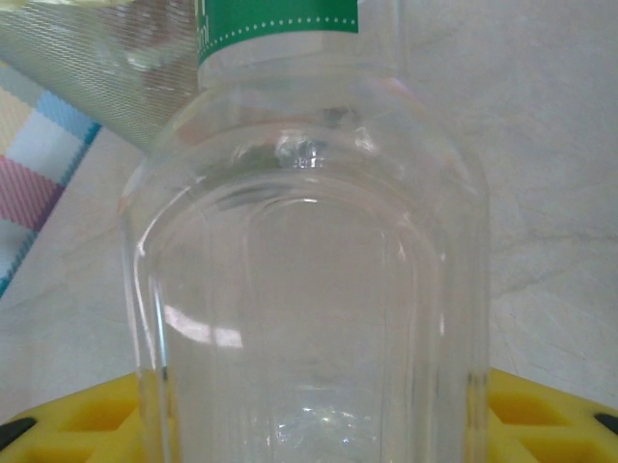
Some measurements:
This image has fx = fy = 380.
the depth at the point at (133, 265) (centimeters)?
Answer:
About 45.3 centimeters.
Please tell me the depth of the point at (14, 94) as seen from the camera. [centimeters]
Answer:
About 57.5 centimeters.
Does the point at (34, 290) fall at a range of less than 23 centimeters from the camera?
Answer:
No.
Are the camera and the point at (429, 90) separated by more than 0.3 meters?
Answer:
Yes.
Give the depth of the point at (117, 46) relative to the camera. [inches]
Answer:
About 9.3 inches.
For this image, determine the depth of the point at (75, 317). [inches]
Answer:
About 18.5 inches.
